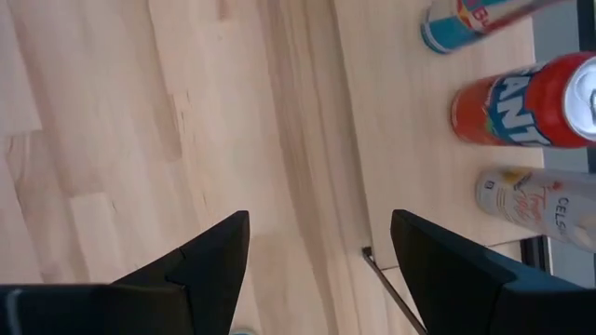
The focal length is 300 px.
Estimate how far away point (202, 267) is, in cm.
6.6
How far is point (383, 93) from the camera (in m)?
0.306
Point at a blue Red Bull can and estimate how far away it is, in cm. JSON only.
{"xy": [460, 21], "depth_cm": 24.4}
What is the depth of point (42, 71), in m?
0.319
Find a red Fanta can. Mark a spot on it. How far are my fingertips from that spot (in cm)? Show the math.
Where the fingertips would meet: pixel (325, 220), depth ~ 10.9 cm
Red Fanta can: pixel (528, 106), depth ~ 20.9 cm
Forward = object depth - fingertip depth = 20.9 - 10.9 = 10.0 cm
Right of the fingertips ~ 15.2 cm
Down from the fingertips ~ -6.2 cm
Straight-line distance = sqrt(forward**2 + right**2 + down**2) = sqrt(10.0**2 + 15.2**2 + (-6.2)**2) = 19.2 cm
